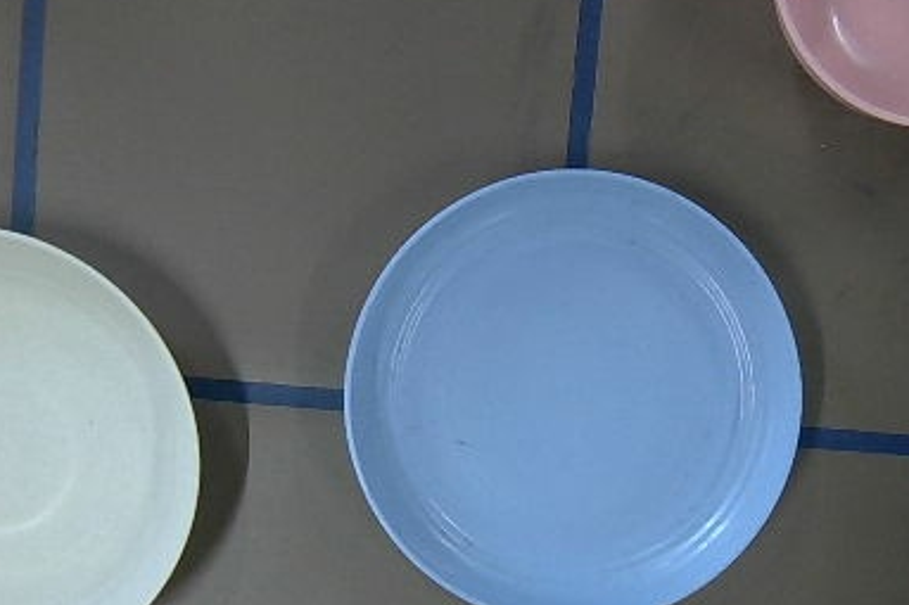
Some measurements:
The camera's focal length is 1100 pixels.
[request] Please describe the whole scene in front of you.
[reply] I'm looking down at a grey-brown surface marked with strips of dark blue tape. A round light blue plate sits right of centre, with part of a pale greenish-white dish at the left edge and part of a pink dish in the top right corner. All the dishes look empty.
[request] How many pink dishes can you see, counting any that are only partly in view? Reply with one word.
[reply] One
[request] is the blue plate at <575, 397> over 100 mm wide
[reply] Yes
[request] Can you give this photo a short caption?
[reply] Pastel dishes on a taped grey surface
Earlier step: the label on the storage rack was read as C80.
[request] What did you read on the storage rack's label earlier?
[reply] C80
